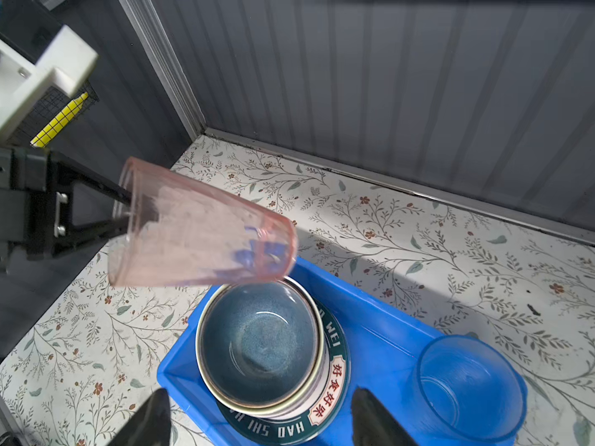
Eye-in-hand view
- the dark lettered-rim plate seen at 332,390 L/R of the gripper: Right
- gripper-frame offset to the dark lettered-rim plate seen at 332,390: 9.3 cm right, 23.6 cm down, 18.3 cm forward
